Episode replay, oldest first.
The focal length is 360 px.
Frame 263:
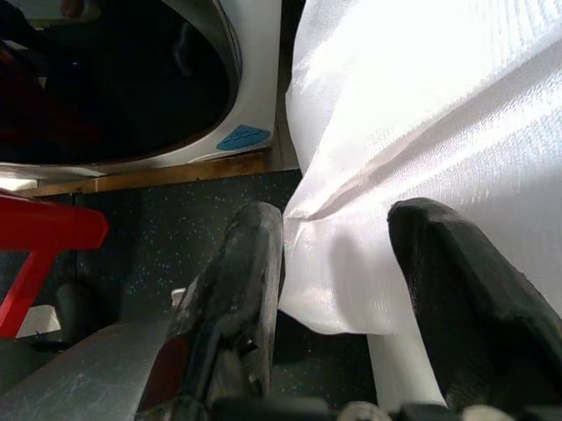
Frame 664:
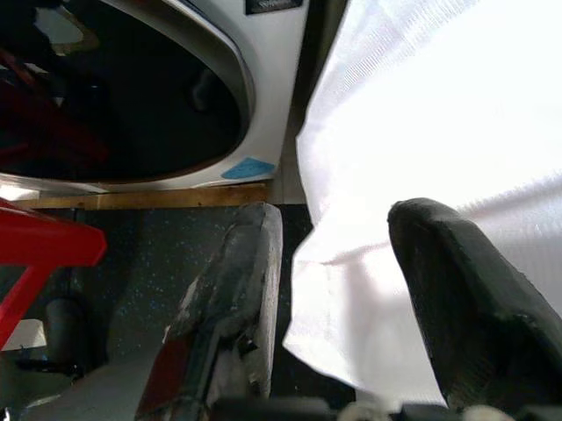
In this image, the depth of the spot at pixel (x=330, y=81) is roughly 9.5 inches.
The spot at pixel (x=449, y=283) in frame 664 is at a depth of 2.7 inches.
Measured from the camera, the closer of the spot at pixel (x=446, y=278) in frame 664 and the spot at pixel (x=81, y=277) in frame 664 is the spot at pixel (x=446, y=278) in frame 664.
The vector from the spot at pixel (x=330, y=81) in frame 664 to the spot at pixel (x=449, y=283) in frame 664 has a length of 7.9 inches.
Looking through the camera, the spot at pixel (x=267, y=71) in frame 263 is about 17.6 inches away.
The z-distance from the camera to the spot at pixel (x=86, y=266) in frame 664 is 25.7 inches.
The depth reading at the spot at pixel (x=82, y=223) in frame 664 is 26.5 inches.
